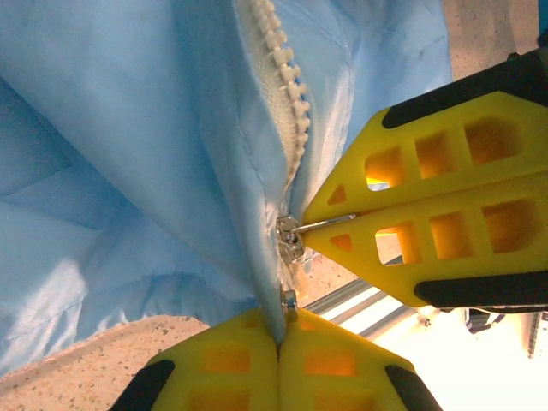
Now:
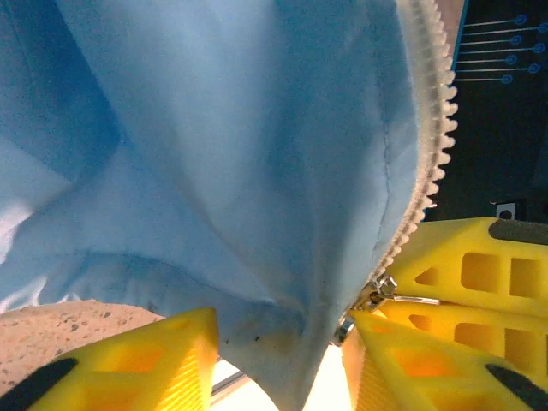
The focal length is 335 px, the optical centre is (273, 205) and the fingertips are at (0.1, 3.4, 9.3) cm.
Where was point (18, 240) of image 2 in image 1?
[94, 277]
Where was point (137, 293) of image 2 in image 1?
[188, 304]
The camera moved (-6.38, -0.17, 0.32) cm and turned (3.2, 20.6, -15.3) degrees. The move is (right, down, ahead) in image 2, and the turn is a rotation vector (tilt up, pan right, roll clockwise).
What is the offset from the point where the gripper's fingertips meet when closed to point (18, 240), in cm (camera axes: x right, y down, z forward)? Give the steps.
Same point in image 1: (94, 277)
Lens distortion: small
Without the rotation = (94, 277) rotated by (-3.2, -20.6, 15.3) degrees = (-135, 237)
Parallax in x = -135 − 18 = -153 px
Pixels from centre = -135 − 273 = -408 px
Depth = (focal length × move right − pixels from centre × move ahead) / parallax = (335 × (-6.38) − (-408) × 0.32) / (-153) = (-2137.3 − (-130.56)) / (-153) = -2006.74 / (-153) = 13.1 cm
Right of the camera ≈ -10.2 cm
Down from the camera ≈ 1.4 cm
Offset = (right, down, depth) − fingertips = (-10.2, 1.4, 13.1) − (0.1, 3.4, 9.3) = (-10.3, -2.0, 3.8) cm
Between the fingers? no
